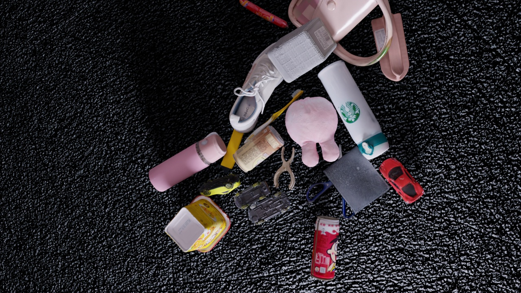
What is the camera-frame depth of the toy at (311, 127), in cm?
85.7
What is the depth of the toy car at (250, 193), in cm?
89.5
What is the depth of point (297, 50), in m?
0.777
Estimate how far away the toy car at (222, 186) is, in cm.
91.5
